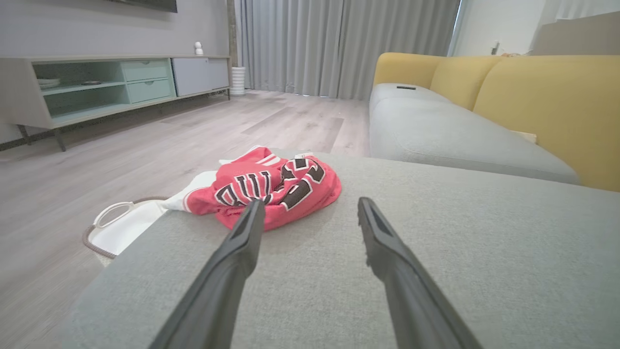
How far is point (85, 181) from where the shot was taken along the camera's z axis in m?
1.07

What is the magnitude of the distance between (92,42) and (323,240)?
247.5 cm

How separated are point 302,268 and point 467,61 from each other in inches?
88.13

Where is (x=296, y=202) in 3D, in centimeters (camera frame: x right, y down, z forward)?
(-1.6, 2.1, 27.7)

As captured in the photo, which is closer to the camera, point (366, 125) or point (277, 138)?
point (277, 138)

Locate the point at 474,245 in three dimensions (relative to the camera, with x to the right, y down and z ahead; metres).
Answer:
(0.197, 0.073, 0.278)

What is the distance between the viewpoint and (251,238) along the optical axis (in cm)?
8.4

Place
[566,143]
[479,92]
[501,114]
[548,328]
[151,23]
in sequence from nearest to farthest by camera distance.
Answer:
[548,328]
[566,143]
[501,114]
[479,92]
[151,23]

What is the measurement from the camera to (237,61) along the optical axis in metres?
3.30

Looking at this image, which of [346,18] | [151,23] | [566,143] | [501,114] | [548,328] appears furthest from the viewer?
[346,18]

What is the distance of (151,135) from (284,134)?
958 millimetres

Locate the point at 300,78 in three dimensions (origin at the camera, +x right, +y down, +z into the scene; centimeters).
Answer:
(-15.8, -171.3, 378.6)

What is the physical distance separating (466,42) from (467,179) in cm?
304.6

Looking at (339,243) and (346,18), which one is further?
(346,18)

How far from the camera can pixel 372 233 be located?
8.4cm

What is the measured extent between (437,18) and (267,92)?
259.5 centimetres

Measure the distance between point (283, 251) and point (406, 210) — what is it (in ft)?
0.60

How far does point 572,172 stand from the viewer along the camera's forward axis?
0.67 meters

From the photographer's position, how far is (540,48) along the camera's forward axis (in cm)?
141.7

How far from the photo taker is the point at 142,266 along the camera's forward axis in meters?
0.25

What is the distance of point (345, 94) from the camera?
376.9 cm

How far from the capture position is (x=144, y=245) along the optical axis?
28.2 centimetres

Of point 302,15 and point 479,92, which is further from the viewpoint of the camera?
point 302,15
